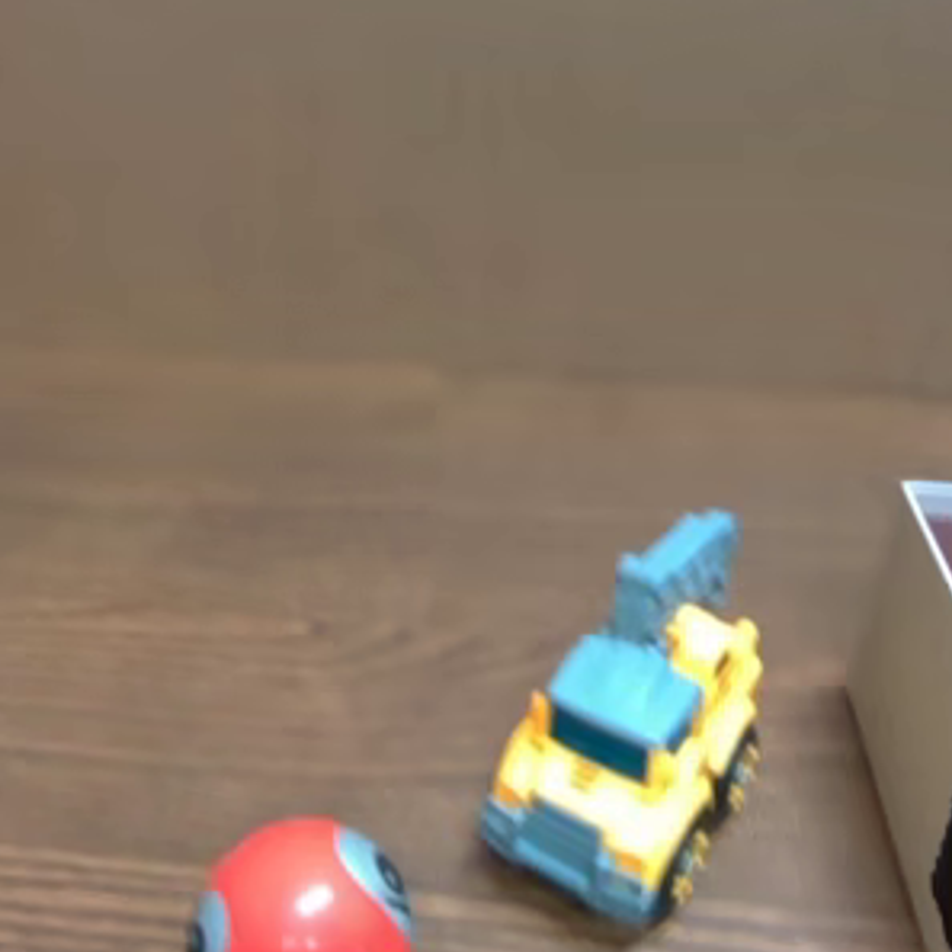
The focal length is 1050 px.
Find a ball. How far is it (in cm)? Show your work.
Pixel: (302, 918)
Endpoints: (197, 916), (411, 916)
Span in pixels = 411 - 197 = 214 px
True span ≈ 5.3 cm
Depth = focal length × true span / span in pixels = 1050 × 5.3 / 214 = 26.0 cm
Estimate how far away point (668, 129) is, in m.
0.561
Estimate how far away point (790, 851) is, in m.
0.336
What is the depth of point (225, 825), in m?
0.340
